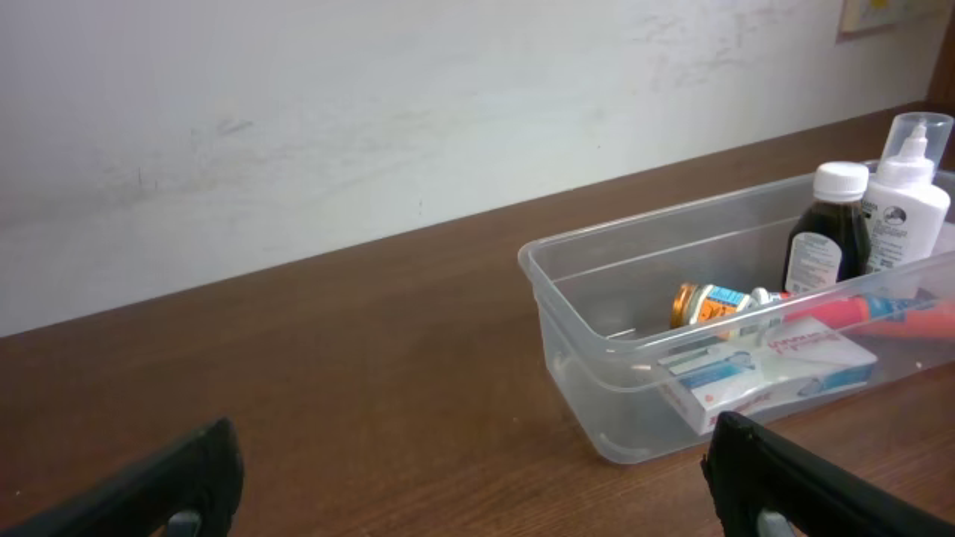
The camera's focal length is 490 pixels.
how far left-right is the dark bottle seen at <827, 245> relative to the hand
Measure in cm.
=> 25.7cm to the right.
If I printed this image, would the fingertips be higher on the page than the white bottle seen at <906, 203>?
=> No.
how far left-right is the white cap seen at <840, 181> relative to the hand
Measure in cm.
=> 25.4cm to the right.
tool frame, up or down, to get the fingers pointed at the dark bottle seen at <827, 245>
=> To aim directly at the dark bottle seen at <827, 245>, the end effector must shift, in its own frame, down.
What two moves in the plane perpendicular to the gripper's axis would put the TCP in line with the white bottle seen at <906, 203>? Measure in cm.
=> The gripper should go 29.3cm to the right and 3.1cm down.
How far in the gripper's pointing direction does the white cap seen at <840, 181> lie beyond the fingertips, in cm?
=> Roughly 25.9cm ahead of the tips.
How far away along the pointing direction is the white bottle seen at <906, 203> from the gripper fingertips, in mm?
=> 244mm or so.
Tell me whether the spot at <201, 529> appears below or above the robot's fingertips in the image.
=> In the image, the spot at <201, 529> is below the robot's fingertips.
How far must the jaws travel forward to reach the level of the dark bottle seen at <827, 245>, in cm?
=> Something like 25.5cm.
